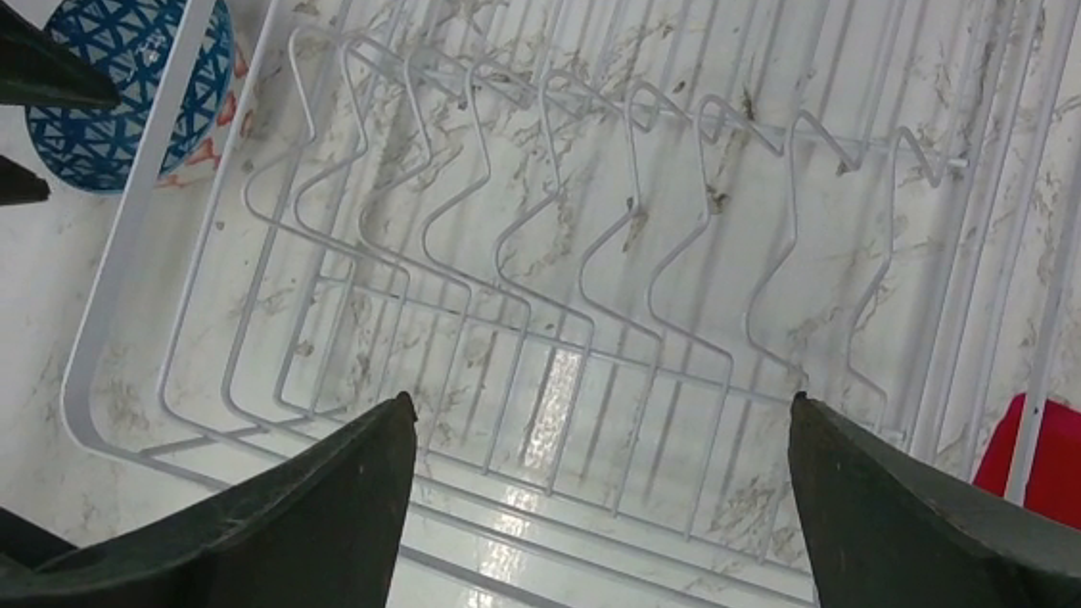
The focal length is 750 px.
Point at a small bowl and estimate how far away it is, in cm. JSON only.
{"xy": [121, 16], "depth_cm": 35.8}
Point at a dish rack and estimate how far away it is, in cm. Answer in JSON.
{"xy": [620, 160], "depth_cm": 35.0}
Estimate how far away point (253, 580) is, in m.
0.082
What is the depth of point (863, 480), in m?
0.106
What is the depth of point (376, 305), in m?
0.367
